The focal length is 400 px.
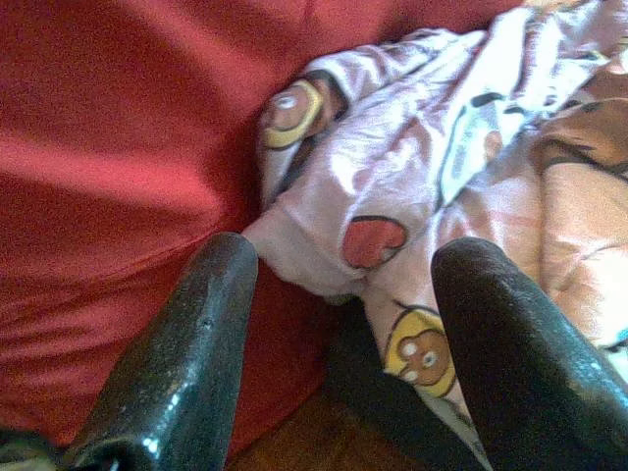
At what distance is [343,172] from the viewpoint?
12.16 inches

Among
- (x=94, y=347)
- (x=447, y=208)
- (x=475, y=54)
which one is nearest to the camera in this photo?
(x=94, y=347)

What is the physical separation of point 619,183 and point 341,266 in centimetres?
23.8

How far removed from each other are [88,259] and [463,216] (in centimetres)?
28.7

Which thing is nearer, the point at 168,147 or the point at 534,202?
the point at 168,147

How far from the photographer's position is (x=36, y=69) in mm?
147

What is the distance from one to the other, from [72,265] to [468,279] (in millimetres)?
233

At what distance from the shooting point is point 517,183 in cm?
34.6

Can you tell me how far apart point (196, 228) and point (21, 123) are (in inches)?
5.77

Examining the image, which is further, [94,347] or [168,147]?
[94,347]

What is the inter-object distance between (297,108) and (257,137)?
0.124 feet

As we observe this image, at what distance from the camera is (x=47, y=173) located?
0.586ft

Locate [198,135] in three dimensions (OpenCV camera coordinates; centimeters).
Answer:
(-7.2, -6.4, 25.0)

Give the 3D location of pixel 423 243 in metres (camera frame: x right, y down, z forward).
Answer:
(0.093, 0.006, 0.330)

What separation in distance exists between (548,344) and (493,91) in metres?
0.36

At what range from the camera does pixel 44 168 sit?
17.7 centimetres

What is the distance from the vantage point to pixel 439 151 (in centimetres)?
32.4

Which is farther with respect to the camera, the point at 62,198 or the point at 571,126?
the point at 571,126

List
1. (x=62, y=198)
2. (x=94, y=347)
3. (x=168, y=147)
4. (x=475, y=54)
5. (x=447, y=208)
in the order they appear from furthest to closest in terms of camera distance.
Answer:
(x=475, y=54), (x=447, y=208), (x=94, y=347), (x=168, y=147), (x=62, y=198)

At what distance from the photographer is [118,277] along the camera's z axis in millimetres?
271

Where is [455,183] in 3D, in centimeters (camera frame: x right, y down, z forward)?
(12.1, -4.5, 33.2)

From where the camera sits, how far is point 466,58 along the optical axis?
1.282ft

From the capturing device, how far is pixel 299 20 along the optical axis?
0.798 ft
